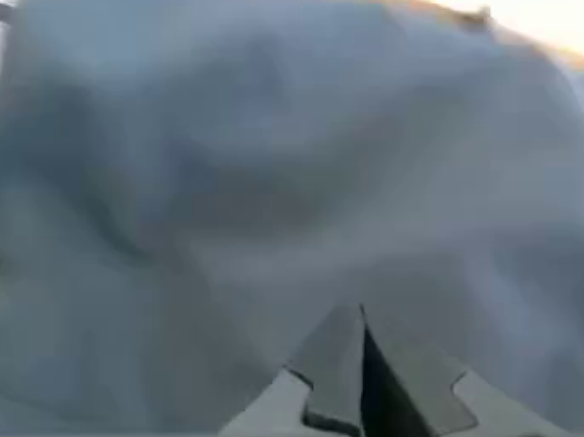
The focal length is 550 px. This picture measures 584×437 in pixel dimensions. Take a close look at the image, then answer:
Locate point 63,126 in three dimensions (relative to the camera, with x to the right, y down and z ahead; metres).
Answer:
(-0.062, -0.025, 0.151)

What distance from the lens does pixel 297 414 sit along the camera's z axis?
62 mm

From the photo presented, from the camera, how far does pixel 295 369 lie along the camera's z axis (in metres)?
0.074

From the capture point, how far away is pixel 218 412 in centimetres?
13.2

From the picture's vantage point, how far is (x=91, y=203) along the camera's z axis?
0.150 m

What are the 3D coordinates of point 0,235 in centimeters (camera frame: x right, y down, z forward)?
(-7.5, 0.4, 14.3)

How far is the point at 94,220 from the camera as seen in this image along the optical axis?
0.149 metres

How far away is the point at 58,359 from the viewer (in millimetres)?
131

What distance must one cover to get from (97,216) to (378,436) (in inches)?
3.87

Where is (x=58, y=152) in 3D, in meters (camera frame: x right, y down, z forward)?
(-0.063, -0.018, 0.151)

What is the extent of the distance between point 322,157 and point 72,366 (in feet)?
0.296

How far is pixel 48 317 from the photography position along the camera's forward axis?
0.446 ft

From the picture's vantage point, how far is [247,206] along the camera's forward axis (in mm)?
158

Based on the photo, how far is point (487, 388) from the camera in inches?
2.71

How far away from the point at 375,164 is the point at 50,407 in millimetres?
113
